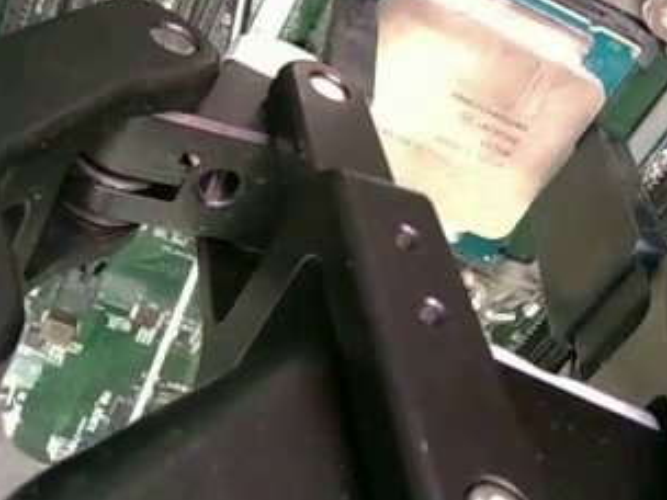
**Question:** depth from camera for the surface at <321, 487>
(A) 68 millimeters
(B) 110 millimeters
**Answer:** A

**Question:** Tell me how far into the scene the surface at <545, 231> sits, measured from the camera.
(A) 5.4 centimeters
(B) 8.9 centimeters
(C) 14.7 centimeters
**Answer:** C

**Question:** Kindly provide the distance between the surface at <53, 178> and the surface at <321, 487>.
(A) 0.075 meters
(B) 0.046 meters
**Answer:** B

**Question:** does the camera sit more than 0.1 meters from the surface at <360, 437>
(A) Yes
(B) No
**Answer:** B

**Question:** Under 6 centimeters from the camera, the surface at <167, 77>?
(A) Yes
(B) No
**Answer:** B

